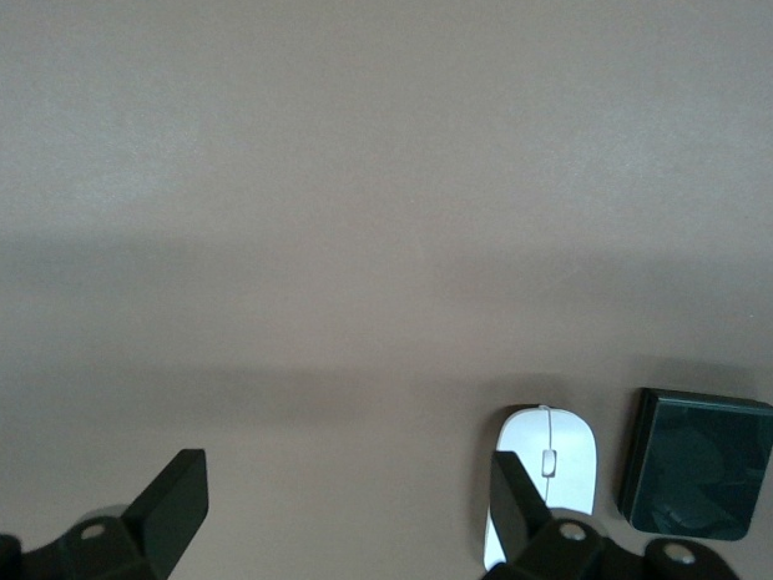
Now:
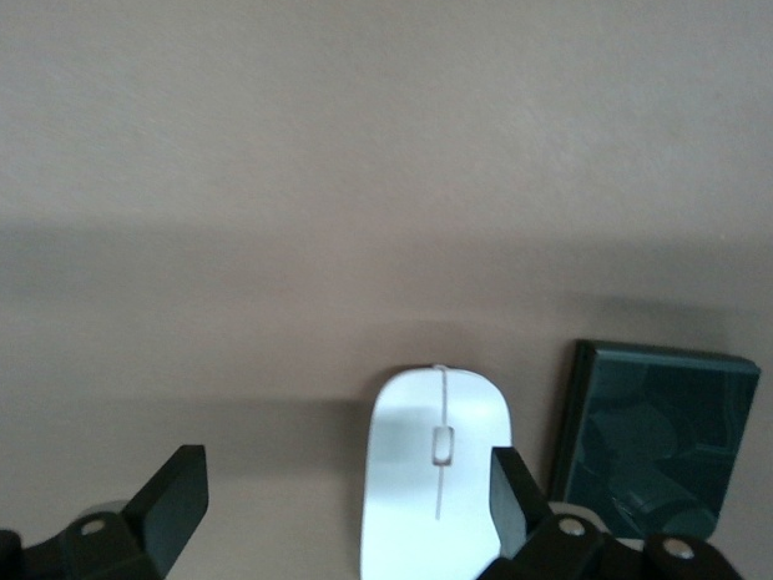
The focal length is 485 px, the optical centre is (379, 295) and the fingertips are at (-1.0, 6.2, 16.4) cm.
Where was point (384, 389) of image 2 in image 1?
[507, 423]
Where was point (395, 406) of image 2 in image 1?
[516, 434]
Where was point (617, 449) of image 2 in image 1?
[667, 474]
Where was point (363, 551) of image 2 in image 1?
[486, 547]
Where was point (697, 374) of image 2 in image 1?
[734, 417]
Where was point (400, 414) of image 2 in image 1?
[520, 440]
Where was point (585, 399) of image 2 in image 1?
[649, 434]
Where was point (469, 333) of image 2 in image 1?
[564, 383]
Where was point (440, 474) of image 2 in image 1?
[547, 483]
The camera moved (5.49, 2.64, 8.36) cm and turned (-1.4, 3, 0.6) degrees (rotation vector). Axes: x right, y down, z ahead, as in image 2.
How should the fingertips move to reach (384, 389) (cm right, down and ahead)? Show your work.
Match in image 1: (507, 423)
Lens distortion: small
Without the rotation = (507, 423) rotated by (1.4, -3, -0.6) degrees = (481, 408)
Parallax in x = 481 - 384 = 97 px
Pixels from centre = 481 - 379 = 102 px
Depth = (focal length * move right - pixels from centre * move ahead) / parallax = (485 * 5.49 - 102 * 8.36) / 97 = (2662.65 - 852.72) / 97 = 1809.93 / 97 = 18.7 cm
Right of the camera = (x - centre x) * depth / focal length = (384 - 379) * 18.7 / 485 = 0.2 cm
Down from the camera = (y - centre y) * depth / focal length = (389 - 295) * 18.7 / 485 = 3.6 cm
Offset = (right, down, depth) - fingertips = (0.2, 3.6, 18.7) - (-1.0, 6.2, 16.4) = (1.2, -2.6, 2.3) cm
Would the fingertips close on that exact spot? no
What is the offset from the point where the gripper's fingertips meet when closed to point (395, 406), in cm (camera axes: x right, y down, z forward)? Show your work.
Match in image 1: (516, 434)
Lens distortion: small
Without the rotation = (516, 434) rotated by (1.4, -3, -0.6) degrees = (490, 418)
Parallax in x = 490 - 395 = 95 px
Pixels from centre = 490 - 379 = 111 px
Depth = (focal length * move right - pixels from centre * move ahead) / parallax = (485 * 5.49 - 111 * 8.36) / 95 = (2662.65 - 927.96) / 95 = 1734.69 / 95 = 18.3 cm
Right of the camera = (x - centre x) * depth / focal length = (395 - 379) * 18.3 / 485 = 0.6 cm
Down from the camera = (y - centre y) * depth / focal length = (406 - 295) * 18.3 / 485 = 4.2 cm
Offset = (right, down, depth) - fingertips = (0.6, 4.2, 18.3) - (-1.0, 6.2, 16.4) = (1.6, -2.0, 1.9) cm
Would the fingertips close on that exact spot? no
